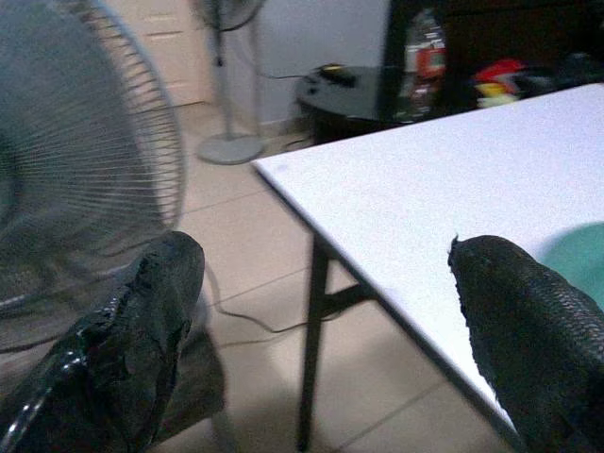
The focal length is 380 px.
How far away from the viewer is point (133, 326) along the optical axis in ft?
0.215

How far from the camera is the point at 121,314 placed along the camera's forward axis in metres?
0.065

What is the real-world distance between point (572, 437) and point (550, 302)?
0.021m

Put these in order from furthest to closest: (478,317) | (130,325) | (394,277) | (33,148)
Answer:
(33,148) > (394,277) > (478,317) > (130,325)

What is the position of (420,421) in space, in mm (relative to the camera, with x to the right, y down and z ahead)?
(256, 428, 824)

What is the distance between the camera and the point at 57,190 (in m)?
0.392

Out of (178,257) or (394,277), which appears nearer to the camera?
(178,257)

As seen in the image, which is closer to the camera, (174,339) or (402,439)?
(174,339)

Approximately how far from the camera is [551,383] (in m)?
0.063

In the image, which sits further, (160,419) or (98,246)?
(98,246)

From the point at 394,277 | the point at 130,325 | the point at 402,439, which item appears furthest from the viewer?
the point at 402,439

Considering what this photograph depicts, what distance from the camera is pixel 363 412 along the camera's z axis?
0.845m

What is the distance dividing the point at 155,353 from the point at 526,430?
2.74 inches

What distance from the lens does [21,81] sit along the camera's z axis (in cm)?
35.4

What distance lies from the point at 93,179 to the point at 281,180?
0.659ft

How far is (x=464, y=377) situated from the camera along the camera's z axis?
227mm

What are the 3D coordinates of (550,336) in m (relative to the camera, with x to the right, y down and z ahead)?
(0.041, 0.019, 0.062)

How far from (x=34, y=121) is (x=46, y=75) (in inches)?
1.79

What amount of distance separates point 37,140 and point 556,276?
43.8 centimetres

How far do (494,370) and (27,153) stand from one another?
17.09 inches

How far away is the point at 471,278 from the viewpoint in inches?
3.47

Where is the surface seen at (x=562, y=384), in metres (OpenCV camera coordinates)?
(0.042, 0.026, 0.061)

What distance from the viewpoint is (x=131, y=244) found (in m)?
0.456
